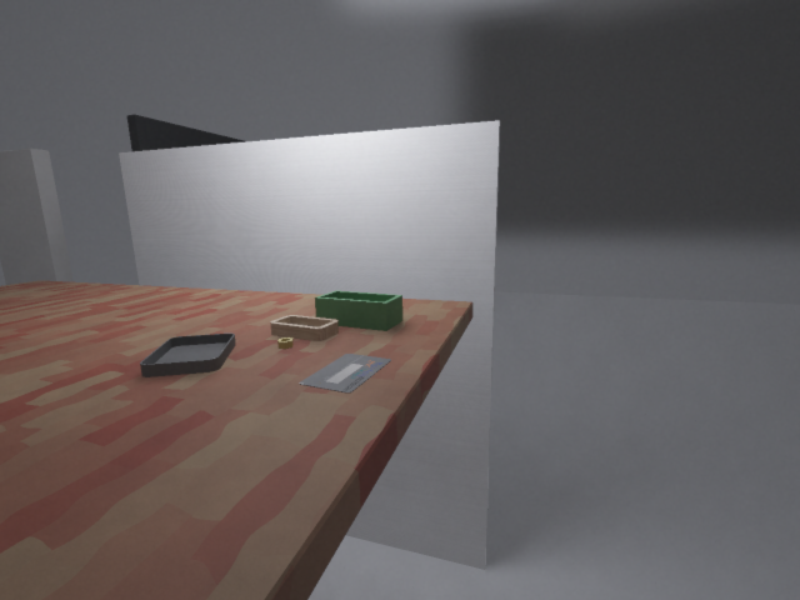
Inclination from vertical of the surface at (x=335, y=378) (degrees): 90 degrees
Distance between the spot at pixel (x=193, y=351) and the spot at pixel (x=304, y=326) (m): 0.12 m
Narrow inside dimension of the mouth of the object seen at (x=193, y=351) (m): 0.07 m
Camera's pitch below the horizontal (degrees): 12 degrees
